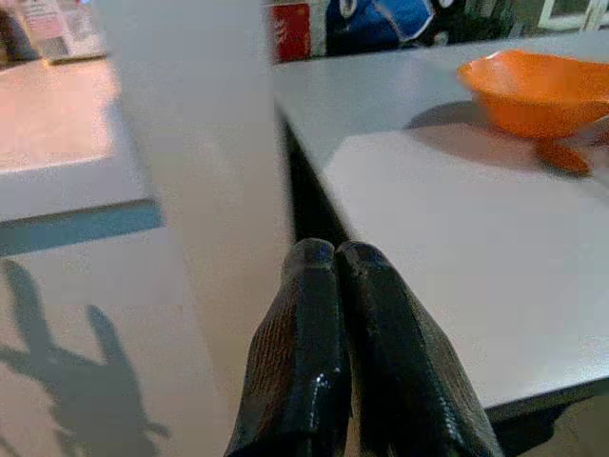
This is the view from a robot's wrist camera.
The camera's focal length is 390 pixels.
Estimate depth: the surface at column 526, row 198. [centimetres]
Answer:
About 34.5 cm from the camera.
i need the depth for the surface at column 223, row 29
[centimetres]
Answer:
It's about 22.2 cm away.
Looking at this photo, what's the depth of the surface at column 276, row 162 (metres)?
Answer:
About 0.281 m.
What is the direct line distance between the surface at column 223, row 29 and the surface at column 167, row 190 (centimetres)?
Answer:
Close to 11.5 cm.
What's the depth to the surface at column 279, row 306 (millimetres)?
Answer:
Maybe 71 mm.
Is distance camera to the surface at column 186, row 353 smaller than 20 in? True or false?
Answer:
True.
